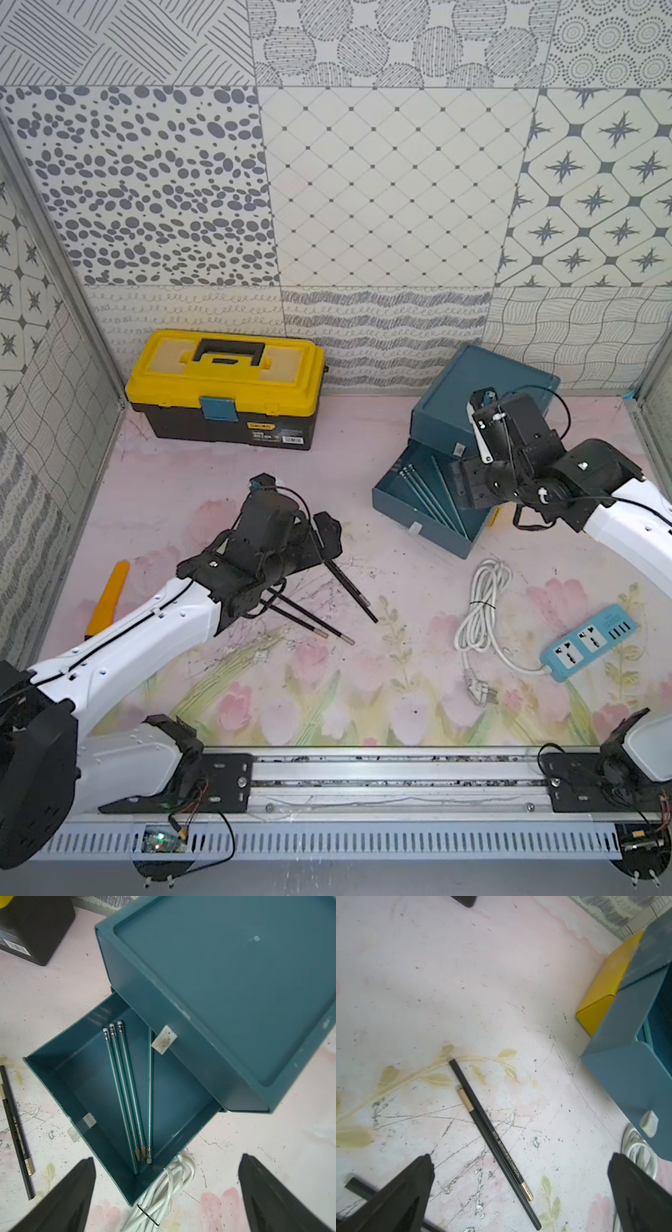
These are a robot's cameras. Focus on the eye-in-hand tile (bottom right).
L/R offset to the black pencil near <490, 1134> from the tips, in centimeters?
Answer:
Left by 3 centimeters.
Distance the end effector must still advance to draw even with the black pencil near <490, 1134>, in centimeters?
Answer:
9 centimeters.
